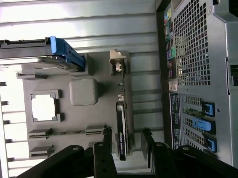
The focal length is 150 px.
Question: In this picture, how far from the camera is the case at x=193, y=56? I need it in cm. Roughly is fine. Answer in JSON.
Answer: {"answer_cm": 19}

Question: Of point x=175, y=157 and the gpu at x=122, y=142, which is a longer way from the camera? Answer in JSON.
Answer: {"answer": "gpu at x=122, y=142"}

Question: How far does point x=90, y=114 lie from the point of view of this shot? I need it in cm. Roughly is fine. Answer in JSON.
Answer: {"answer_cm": 30}

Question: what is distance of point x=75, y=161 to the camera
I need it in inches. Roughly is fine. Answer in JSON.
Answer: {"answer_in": 4}

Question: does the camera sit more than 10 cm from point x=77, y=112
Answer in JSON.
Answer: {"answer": true}

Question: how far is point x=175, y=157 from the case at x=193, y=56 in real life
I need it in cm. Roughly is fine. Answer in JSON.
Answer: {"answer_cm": 14}

